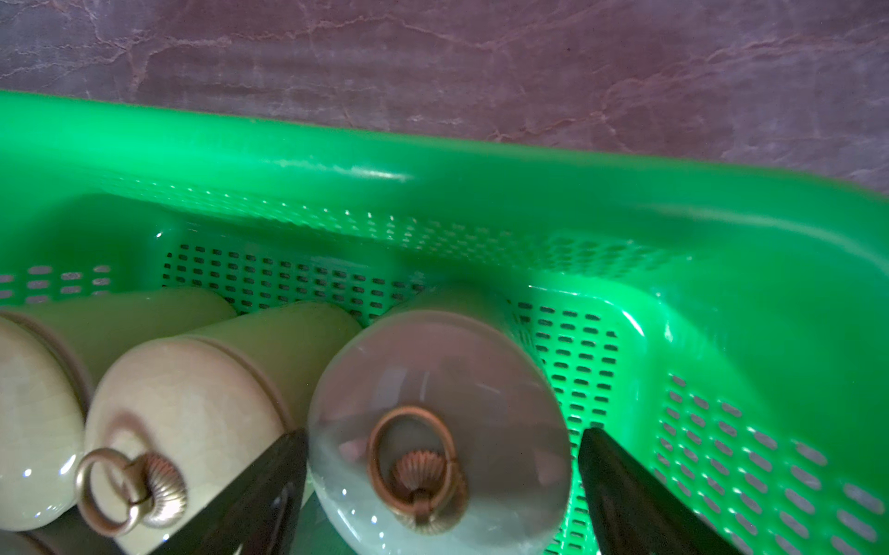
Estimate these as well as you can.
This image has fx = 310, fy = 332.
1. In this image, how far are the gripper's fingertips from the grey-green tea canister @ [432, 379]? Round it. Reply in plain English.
Distance from the claw tips to the grey-green tea canister @ [432, 379] is estimated at 3 cm.
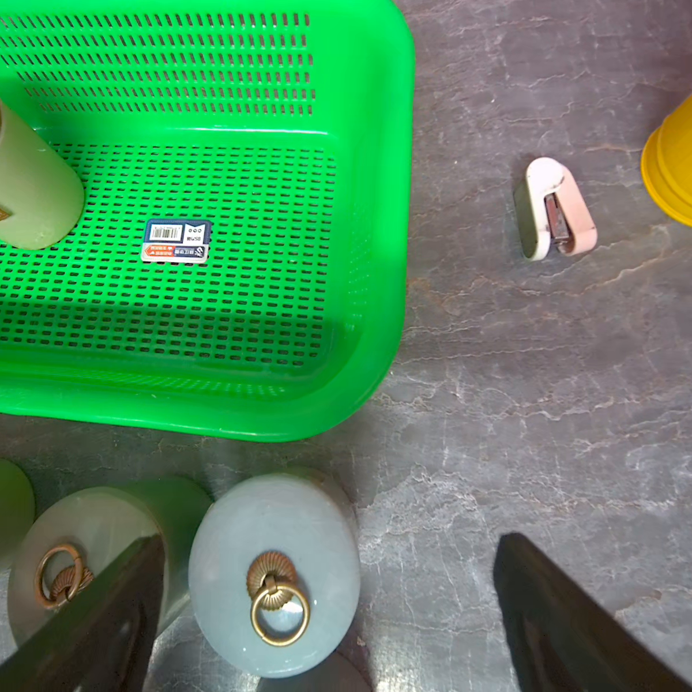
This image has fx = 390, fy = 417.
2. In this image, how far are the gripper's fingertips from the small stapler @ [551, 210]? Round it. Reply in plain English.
Distance from the claw tips to the small stapler @ [551, 210] is estimated at 28 cm.
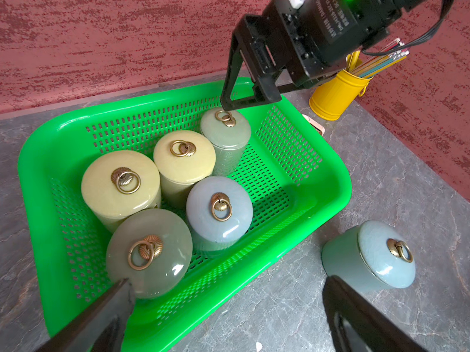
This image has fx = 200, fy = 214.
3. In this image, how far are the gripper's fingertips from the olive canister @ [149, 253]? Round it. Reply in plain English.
Distance from the claw tips to the olive canister @ [149, 253] is estimated at 12 cm.
